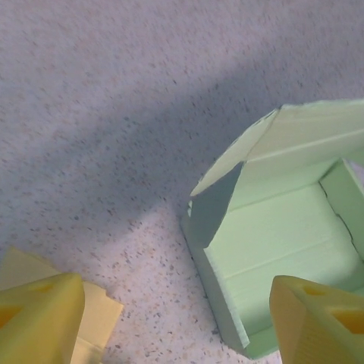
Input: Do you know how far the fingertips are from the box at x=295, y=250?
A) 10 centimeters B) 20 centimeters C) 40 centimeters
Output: B) 20 centimeters
